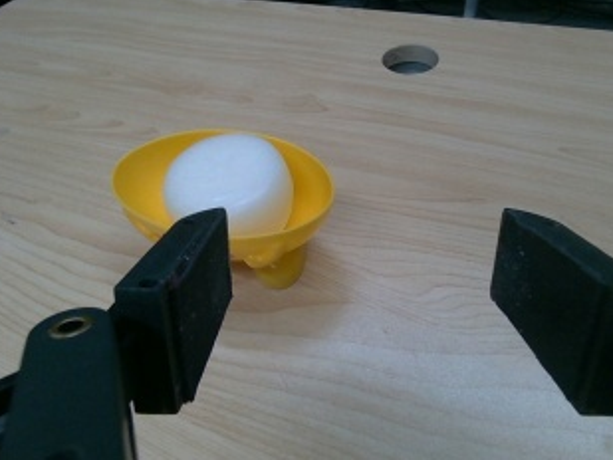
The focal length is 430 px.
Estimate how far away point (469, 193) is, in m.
0.28
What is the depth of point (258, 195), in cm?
21.1
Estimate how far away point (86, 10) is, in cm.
52.4
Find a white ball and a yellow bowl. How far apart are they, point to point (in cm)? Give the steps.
White ball: at (229, 171), depth ~ 21.6 cm
Yellow bowl: at (272, 252), depth ~ 21.0 cm
Gap in the image plane ~ 4.6 cm
Depth gap = 21.6 - 21.0 = 0.6 cm
Total distance = sqrt(gap in the image plane**2 + depth gap**2) = sqrt(4.6**2 + 0.6**2) = 4.6 cm
